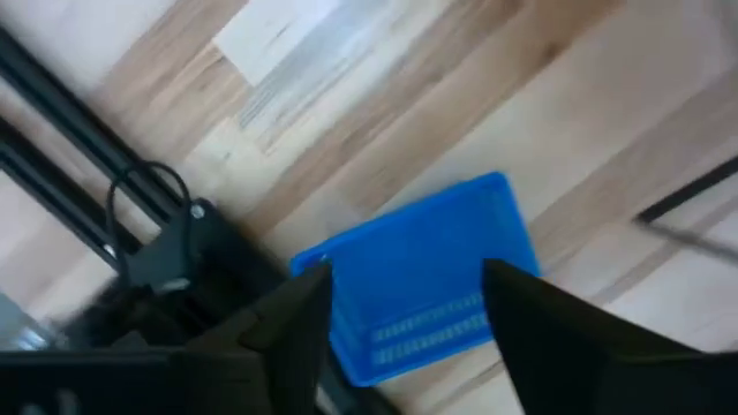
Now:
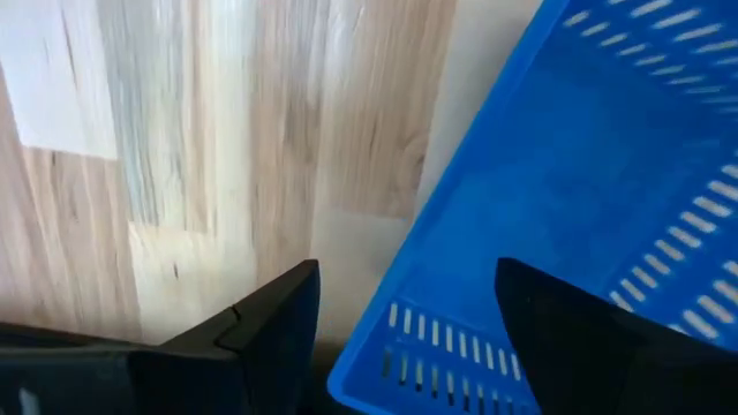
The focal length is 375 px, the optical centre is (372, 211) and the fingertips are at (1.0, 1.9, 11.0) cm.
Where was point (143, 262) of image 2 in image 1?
[214, 138]
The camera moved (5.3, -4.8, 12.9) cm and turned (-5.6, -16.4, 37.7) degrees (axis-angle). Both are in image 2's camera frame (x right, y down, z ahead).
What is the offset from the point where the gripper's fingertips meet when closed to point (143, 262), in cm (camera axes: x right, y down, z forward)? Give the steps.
Match in image 1: (214, 138)
Lens distortion: small
Without the rotation = (214, 138) rotated by (5.6, 16.4, -37.7) degrees = (300, 181)
Shift in x = 300 - 143 = 157 px
Pixels from centre = 300 - 372 = -72 px
Depth = (focal length × move right - pixels from centre × move ahead) / shift = (375 × 5.3 - (-72) × 12.9) / 157 = (1987.5 - (-928.8)) / 157 = 2916.3 / 157 = 18.6 cm
Right of the camera ≈ -11.5 cm
Down from the camera ≈ 2.6 cm
From the fingertips = (right, down, depth) - fingertips = (-11.5, 2.6, 18.6) - (1.0, 1.9, 11.0) = (-12.5, 0.7, 7.6) cm
Would the fingertips close on that exact spot? no
